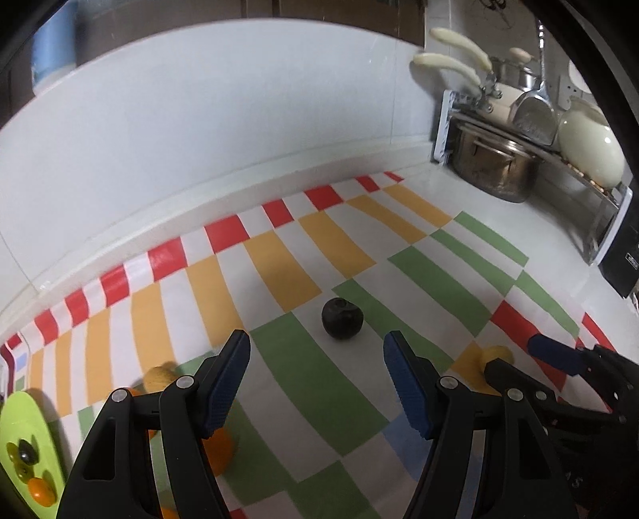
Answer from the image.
The breadth of the dark plum is about 3.1 centimeters.
Of the orange fruit and the dark plum, nearest the camera position is the orange fruit.
Relative to the camera, the checked mat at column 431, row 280 sits at a depth of 21.5 centimeters.
From the orange fruit at column 218, row 449 to the dark plum at column 342, row 318 it is 11.6 centimeters.
